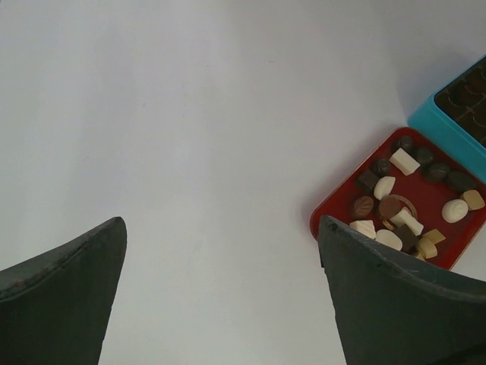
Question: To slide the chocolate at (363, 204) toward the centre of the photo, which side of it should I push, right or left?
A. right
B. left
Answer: A

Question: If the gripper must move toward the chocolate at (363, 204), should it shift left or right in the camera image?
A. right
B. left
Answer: A

